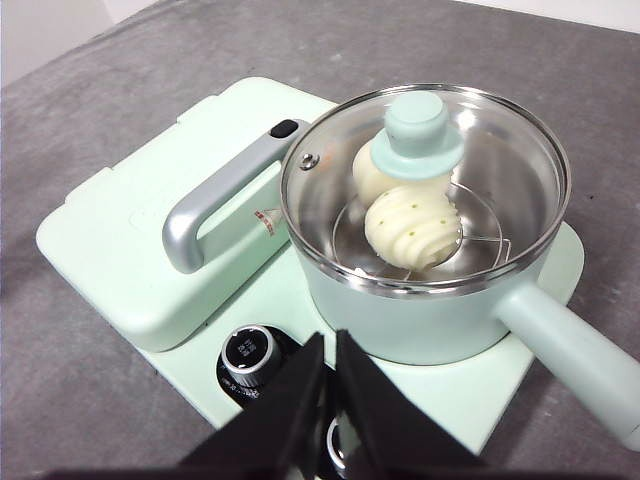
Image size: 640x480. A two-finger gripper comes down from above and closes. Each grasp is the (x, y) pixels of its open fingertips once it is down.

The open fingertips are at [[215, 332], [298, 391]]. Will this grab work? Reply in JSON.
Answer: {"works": true}

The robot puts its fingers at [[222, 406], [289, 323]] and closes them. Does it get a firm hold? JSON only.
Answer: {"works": false, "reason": "blocked"}

